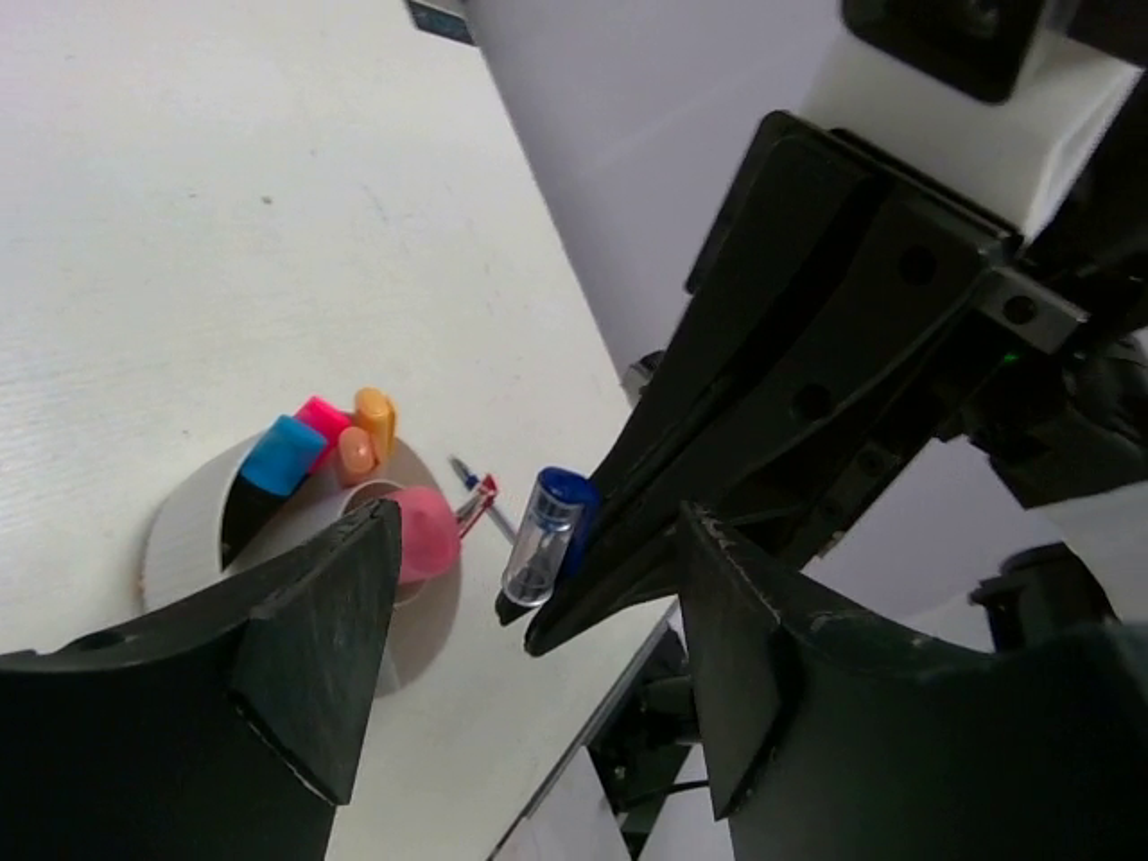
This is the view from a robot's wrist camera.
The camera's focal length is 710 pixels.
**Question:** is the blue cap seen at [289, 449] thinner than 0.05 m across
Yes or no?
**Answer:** Yes

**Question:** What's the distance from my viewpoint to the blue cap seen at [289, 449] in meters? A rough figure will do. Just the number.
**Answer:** 0.32

